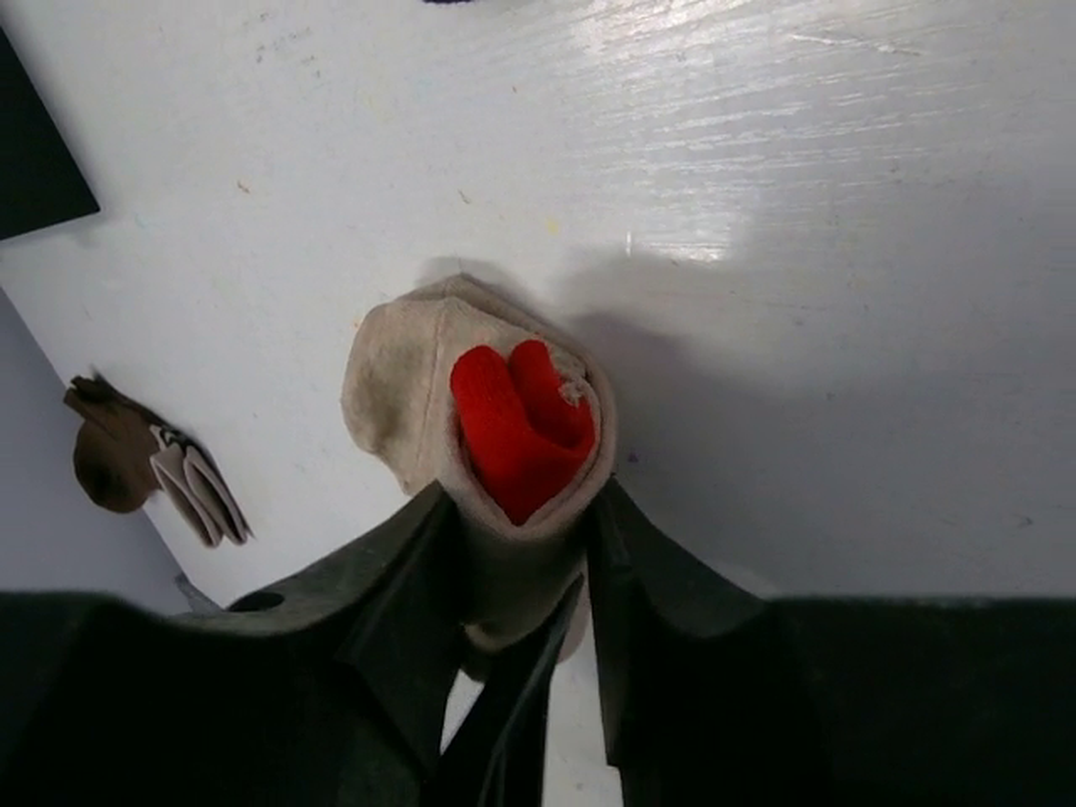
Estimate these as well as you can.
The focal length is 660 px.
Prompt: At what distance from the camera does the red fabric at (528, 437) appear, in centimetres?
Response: Somewhere near 11.3 cm.

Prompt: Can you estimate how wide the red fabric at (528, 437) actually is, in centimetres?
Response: Around 1.9 cm, I'd say.

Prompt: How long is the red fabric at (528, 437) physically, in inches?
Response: I'd guess 1.2 in.

